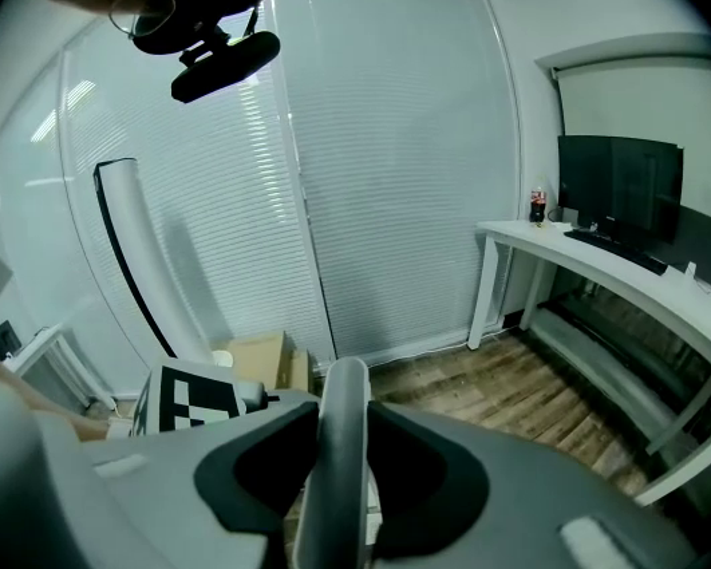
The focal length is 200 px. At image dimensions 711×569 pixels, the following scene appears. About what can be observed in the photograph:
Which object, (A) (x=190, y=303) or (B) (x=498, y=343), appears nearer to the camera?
(A) (x=190, y=303)

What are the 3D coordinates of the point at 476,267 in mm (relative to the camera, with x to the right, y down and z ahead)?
(695, -109, 1087)

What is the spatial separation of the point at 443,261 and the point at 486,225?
28.1 cm

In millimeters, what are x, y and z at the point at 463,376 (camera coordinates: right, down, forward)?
(611, 502, 989)

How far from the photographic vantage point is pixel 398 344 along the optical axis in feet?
3.874

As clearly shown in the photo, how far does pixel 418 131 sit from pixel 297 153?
51.2 cm

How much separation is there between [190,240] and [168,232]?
117 mm

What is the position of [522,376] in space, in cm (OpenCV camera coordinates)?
(96.3, 50.1, 90.4)

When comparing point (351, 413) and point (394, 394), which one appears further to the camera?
point (394, 394)

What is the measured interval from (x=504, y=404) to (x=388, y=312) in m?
0.771

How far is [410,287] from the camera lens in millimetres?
1038

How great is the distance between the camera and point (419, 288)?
3.462ft

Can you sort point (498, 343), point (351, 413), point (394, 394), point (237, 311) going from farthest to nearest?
point (498, 343) → point (394, 394) → point (237, 311) → point (351, 413)

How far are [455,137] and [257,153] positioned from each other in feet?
2.808

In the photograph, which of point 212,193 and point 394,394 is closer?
point 212,193

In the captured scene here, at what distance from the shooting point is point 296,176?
723 millimetres

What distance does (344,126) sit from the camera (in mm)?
694

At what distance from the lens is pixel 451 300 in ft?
3.744

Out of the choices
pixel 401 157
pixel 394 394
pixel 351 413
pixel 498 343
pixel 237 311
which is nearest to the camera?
pixel 351 413

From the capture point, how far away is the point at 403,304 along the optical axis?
42.19 inches

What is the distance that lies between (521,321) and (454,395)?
0.853 metres

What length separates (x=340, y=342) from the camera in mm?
1077

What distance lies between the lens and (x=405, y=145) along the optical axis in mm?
767
